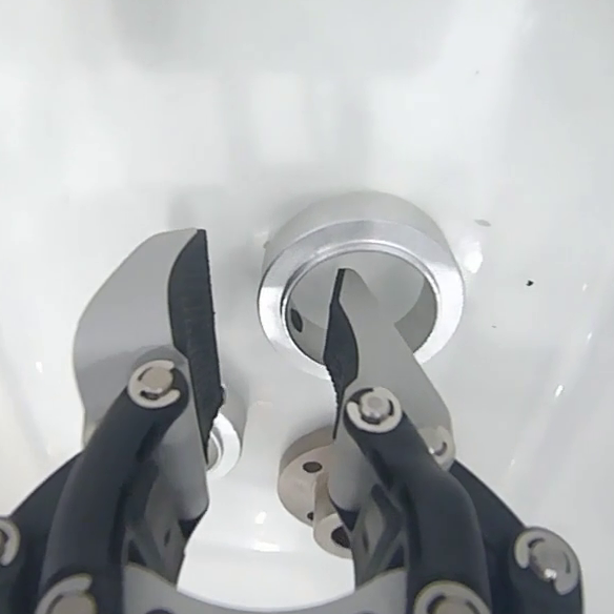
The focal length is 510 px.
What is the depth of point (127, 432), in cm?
8.1
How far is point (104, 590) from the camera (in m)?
0.061
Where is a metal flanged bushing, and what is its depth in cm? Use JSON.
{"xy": [380, 238], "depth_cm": 11.9}
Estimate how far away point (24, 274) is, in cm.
14.7
